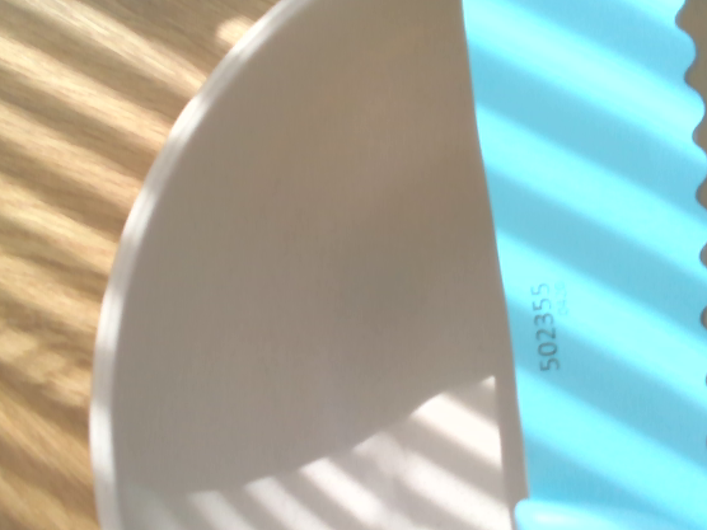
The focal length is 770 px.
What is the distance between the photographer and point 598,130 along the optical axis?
0.137 m

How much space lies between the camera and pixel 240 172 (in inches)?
6.67

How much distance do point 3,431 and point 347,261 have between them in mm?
125

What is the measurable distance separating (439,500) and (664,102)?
0.455 feet

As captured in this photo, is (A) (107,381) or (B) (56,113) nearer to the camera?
(A) (107,381)

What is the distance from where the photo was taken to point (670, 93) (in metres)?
0.137

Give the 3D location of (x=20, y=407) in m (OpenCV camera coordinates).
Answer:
(-0.104, 0.045, 0.245)

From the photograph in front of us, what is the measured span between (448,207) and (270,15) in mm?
93

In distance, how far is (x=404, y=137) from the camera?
0.666ft

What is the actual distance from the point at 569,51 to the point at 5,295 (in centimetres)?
18.7

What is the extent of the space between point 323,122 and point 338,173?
0.063ft

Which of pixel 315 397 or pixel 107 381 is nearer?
pixel 107 381

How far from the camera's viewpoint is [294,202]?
0.194 m

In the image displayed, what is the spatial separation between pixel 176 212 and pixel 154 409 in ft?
0.142

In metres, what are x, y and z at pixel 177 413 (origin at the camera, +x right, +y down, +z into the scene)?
(-0.039, 0.033, 0.173)

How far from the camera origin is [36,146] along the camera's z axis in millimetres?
240

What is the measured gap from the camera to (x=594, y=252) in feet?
0.449

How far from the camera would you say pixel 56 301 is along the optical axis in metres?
0.242

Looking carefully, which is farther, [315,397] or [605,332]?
[315,397]

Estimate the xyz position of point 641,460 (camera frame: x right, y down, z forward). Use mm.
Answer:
(50, 34, 136)

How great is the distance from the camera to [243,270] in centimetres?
18.7
